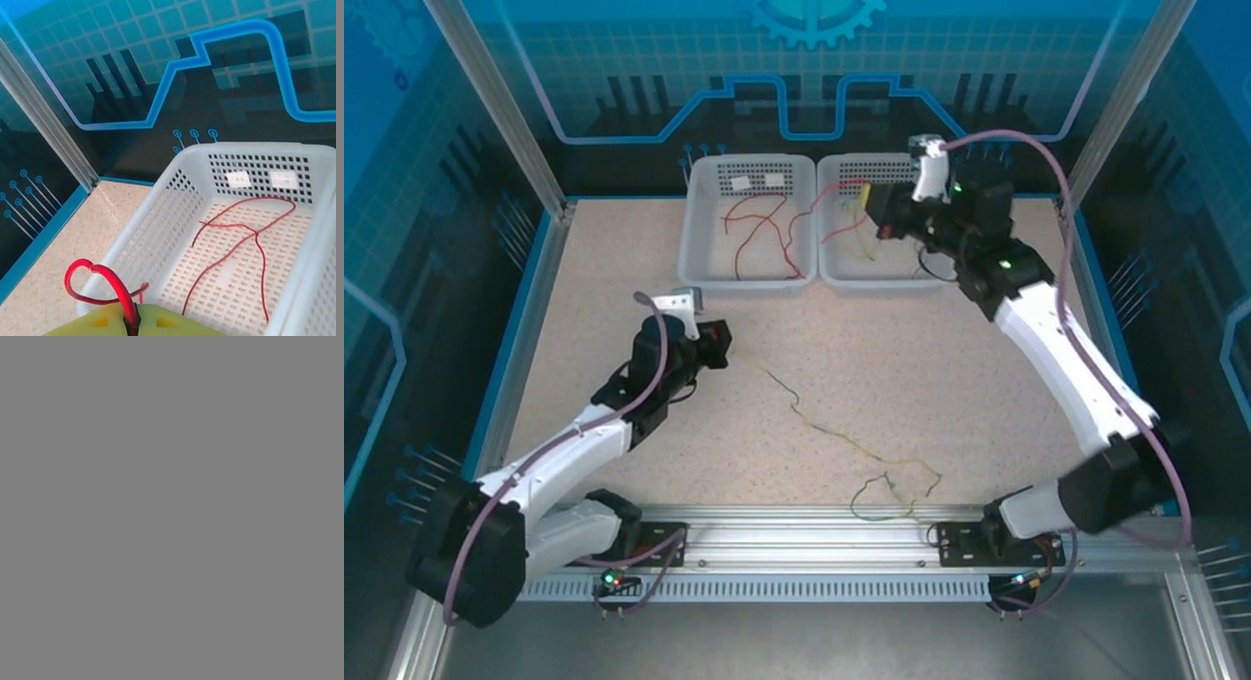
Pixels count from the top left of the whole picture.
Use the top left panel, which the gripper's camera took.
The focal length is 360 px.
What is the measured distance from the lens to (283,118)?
1.714 feet

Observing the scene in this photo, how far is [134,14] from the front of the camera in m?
0.523

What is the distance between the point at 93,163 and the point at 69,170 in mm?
65

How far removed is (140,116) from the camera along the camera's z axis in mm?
676

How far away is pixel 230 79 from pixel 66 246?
0.476 m

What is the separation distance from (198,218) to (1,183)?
1.444ft

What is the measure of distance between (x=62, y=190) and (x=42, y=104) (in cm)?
22.0

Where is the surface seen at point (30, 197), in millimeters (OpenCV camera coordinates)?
(-323, 69, 818)

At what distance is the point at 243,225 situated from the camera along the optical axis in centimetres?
58.8

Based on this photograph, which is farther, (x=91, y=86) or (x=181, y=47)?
(x=91, y=86)

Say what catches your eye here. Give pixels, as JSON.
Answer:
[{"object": "red cable", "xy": [101, 273]}]

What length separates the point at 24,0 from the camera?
61.5cm

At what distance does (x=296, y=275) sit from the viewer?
385mm

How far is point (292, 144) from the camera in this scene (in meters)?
0.540

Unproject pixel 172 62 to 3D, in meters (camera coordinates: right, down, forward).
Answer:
(0.006, -0.157, 0.551)

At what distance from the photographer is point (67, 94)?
0.743 metres

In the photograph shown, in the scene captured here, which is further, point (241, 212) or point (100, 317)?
point (241, 212)

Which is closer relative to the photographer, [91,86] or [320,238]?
[320,238]
